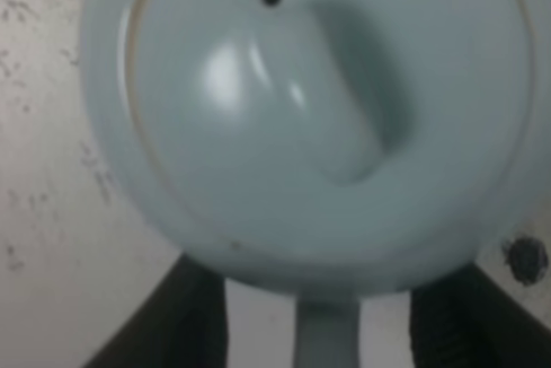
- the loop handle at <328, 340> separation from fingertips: 0.8 inches
